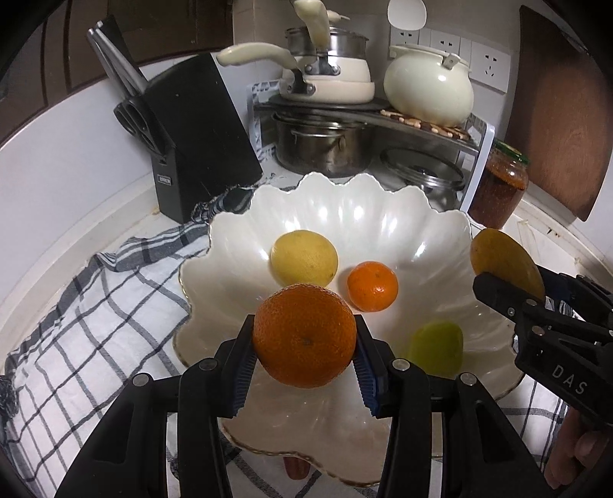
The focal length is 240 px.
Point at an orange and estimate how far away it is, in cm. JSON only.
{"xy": [305, 335], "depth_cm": 8.9}
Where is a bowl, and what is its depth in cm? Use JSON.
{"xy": [345, 215], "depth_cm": 26.8}
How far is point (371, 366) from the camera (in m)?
0.076
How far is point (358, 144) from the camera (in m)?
0.371
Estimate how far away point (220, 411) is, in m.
0.061
